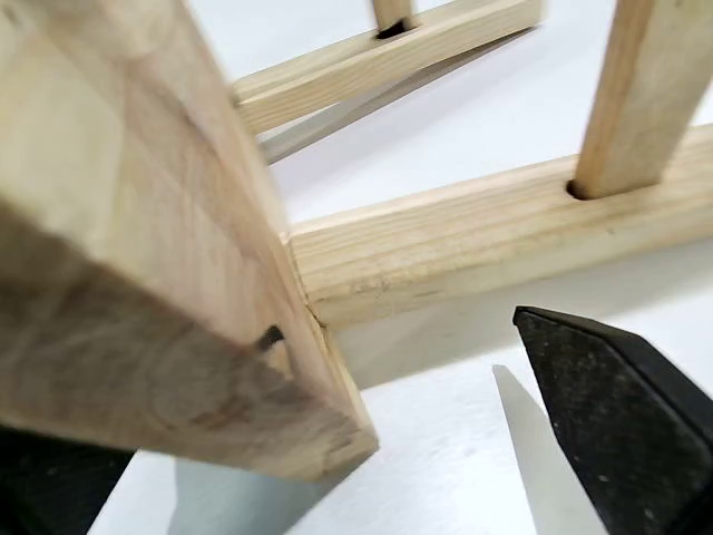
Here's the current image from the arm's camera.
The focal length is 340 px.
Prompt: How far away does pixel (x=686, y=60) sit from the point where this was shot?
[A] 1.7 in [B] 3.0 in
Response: B

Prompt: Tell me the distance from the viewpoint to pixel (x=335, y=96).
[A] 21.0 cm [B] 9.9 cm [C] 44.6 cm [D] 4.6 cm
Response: A

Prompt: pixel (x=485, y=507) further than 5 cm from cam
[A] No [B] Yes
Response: B

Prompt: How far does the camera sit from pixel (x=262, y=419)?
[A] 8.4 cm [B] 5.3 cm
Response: B

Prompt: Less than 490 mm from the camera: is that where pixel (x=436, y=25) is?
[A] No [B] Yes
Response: B

